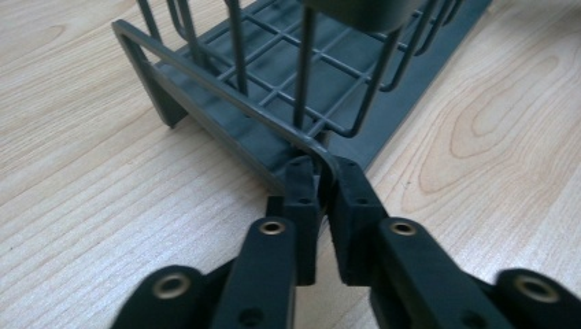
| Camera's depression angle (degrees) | 59° |
